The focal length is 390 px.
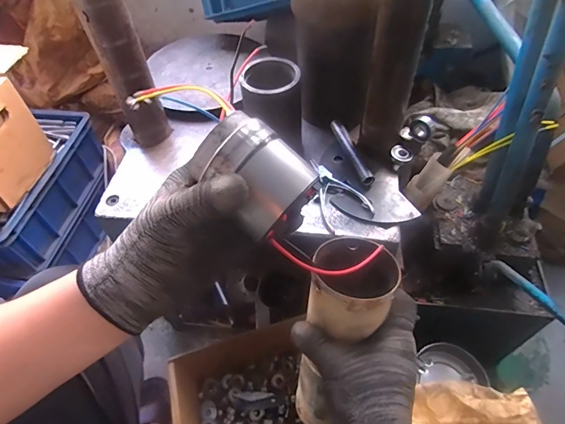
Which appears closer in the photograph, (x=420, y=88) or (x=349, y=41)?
(x=349, y=41)

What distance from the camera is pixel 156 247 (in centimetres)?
26.7

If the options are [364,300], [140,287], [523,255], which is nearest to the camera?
[140,287]

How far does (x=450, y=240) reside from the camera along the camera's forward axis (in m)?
0.640

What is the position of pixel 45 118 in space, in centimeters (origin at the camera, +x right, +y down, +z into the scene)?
(-61.7, -24.2, 101.7)

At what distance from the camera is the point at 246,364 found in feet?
2.799

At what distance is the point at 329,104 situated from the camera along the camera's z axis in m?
0.653

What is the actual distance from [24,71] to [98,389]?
1020 mm

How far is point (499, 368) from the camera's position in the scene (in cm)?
86.3

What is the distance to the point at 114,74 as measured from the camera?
1.930ft

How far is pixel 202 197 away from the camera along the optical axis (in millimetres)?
255

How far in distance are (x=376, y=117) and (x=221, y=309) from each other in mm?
579

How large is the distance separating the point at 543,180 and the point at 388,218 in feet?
1.969

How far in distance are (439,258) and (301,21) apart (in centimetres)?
43.7

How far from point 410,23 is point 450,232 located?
1.101 ft

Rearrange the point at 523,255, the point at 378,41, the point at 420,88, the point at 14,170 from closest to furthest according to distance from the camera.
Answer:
the point at 378,41
the point at 523,255
the point at 14,170
the point at 420,88

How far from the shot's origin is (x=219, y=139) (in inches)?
10.57

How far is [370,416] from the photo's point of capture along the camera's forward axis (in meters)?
0.292

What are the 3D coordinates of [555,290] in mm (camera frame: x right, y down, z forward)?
(653, 188, 938)

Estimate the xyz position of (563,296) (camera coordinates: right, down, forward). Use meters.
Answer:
(0.648, 0.195, 0.904)

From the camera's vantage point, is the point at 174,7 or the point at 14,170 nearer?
the point at 14,170

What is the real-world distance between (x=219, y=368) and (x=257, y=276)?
21.9 cm

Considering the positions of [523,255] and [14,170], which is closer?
[523,255]
